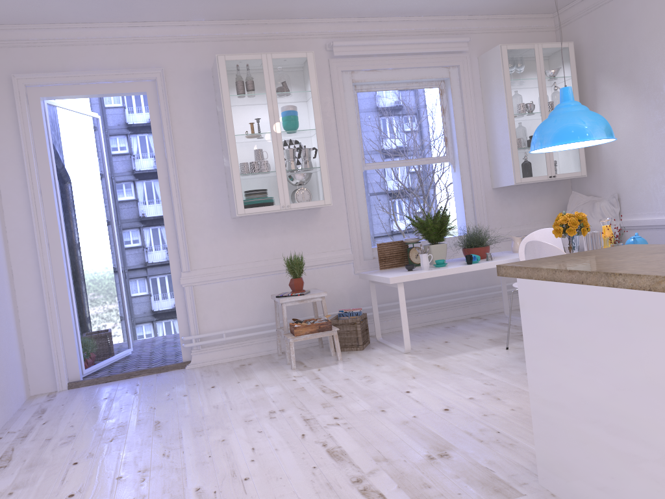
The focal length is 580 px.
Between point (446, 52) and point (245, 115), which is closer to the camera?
point (245, 115)

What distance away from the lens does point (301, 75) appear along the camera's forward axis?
15.8 feet

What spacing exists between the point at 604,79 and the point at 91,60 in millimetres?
4600

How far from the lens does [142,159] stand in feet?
26.3

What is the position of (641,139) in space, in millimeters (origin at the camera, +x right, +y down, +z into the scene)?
(2744, -976, 5107)

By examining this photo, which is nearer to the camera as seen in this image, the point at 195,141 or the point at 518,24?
the point at 195,141

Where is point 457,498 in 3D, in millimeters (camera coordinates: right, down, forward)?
(472, 938, 2176)

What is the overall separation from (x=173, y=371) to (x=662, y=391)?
4.04 meters

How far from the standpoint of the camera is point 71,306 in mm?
4841

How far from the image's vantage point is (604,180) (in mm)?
5602

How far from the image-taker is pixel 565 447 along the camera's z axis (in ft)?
6.61

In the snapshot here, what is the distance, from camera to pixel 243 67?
15.4 ft

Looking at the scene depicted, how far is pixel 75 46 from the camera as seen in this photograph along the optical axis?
4.71 meters

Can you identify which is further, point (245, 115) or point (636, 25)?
point (636, 25)

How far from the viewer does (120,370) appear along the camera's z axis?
522cm

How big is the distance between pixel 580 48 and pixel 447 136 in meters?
1.54

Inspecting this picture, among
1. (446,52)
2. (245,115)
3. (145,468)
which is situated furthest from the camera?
(446,52)

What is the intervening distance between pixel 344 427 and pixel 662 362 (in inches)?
72.3

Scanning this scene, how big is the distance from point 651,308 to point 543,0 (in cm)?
475

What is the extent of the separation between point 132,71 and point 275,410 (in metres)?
3.08

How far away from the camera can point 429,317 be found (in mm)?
5598

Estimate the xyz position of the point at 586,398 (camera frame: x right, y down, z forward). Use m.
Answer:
(0.83, 0.49, 1.88)

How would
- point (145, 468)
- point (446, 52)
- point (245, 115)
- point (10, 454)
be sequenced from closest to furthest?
point (145, 468) → point (10, 454) → point (245, 115) → point (446, 52)
